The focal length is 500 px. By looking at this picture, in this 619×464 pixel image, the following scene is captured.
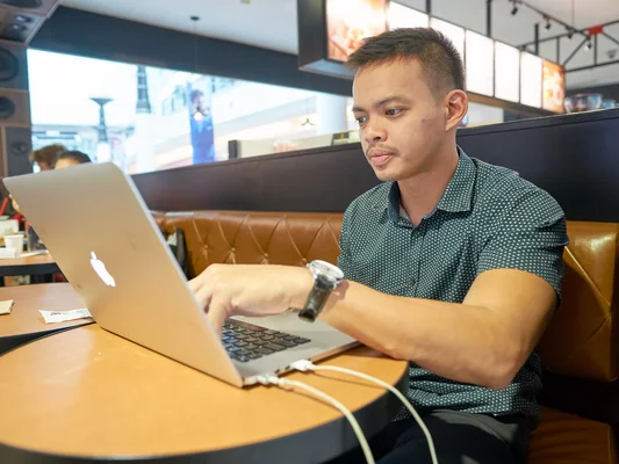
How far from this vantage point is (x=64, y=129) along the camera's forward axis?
6.45m

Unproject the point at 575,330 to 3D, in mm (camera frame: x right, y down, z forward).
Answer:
(622, 229, 1146)

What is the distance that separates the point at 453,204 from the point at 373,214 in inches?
10.6

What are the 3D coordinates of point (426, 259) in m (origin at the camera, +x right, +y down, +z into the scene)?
(0.26, 0.06, 1.09)

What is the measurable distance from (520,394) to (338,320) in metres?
0.49

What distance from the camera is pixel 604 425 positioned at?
1.18 meters

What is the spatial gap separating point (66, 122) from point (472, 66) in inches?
196

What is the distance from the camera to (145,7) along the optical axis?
598 cm

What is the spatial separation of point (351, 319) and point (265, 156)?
2.02m

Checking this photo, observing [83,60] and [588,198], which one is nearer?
[588,198]

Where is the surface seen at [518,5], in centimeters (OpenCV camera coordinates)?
(251, -272, 590)

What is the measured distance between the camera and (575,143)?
138 cm

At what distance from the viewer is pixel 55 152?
3.85 meters

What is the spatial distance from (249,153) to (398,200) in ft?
8.05

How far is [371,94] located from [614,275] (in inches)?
26.8

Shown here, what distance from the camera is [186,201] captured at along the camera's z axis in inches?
143

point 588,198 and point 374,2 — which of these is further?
point 374,2

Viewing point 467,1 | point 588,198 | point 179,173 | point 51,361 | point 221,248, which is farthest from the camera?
point 467,1

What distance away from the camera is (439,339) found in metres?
0.72

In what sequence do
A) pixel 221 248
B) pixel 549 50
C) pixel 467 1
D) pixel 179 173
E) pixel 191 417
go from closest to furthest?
pixel 191 417 → pixel 221 248 → pixel 179 173 → pixel 467 1 → pixel 549 50

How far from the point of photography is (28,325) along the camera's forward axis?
117 centimetres

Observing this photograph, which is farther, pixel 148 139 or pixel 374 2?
pixel 148 139

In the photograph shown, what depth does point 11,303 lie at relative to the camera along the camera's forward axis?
1.39 metres
